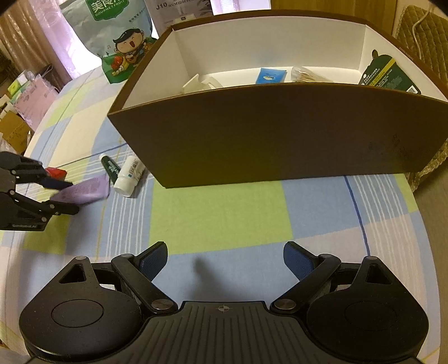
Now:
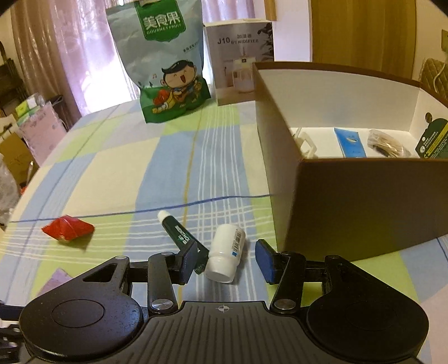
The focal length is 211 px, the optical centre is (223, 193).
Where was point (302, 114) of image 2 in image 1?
[226, 59]
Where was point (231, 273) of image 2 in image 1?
[127, 189]
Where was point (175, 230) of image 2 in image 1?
[108, 164]
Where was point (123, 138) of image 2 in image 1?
[92, 100]
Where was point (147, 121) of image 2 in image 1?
[111, 82]
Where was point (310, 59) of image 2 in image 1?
[269, 4]
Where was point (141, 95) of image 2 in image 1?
[102, 63]
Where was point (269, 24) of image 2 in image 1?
out of view
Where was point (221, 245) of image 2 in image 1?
[124, 170]
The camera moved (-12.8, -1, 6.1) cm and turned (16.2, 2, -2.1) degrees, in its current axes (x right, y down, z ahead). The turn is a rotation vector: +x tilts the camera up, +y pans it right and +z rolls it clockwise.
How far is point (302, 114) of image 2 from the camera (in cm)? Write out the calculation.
Same point in image 1: (226, 59)
Lens distortion: too large to triangulate
Depth ~ 30.6 cm
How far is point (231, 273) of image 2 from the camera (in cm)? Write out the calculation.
Same point in image 1: (127, 189)
Lens distortion: too large to triangulate
Depth ~ 15.7 cm
